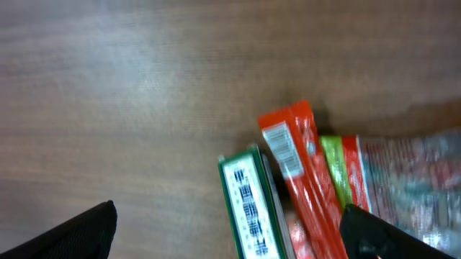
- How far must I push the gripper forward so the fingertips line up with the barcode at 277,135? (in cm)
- About 6.3 centimetres
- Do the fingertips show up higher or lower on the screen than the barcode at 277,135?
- Lower
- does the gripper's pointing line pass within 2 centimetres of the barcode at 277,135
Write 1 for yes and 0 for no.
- 0
